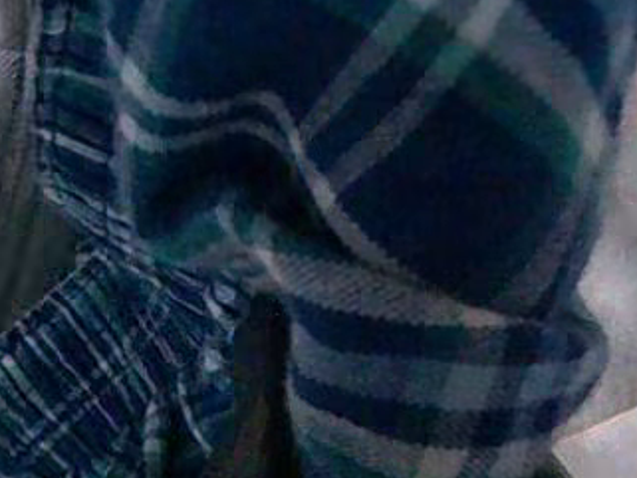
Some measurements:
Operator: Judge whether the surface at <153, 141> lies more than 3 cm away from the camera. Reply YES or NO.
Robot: YES
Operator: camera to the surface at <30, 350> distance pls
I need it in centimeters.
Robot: 12.2
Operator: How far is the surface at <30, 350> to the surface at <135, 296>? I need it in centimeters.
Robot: 1.9
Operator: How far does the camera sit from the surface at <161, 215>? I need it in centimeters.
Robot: 6.9
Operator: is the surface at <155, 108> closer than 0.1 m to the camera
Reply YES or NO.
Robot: YES
